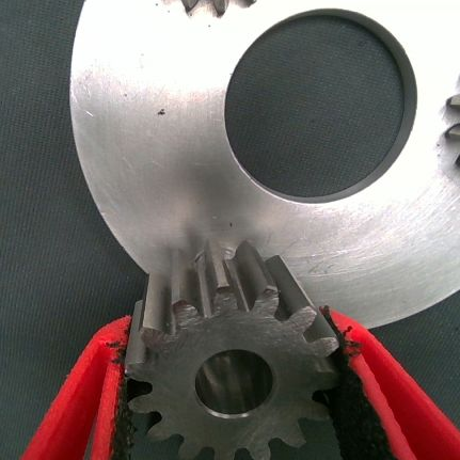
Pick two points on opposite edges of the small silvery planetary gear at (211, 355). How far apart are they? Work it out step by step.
Actual span ~ 3.8 cm
Edges: (127, 355), (329, 355)
Span in pixels = 329 - 127 = 202 px
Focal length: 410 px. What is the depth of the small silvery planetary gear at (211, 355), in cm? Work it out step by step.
Distance from the camera = focal length * actual span / span in pixels = 410 * 3.8 / 202 = 7.7 cm
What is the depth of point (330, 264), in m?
0.121
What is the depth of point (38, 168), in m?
0.126
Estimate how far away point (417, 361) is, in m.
0.135
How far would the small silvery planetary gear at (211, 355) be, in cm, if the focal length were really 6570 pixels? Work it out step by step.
Distance from the camera = focal length * actual span / span in pixels = 6570 * 3.8 / 202 = 123.6 cm
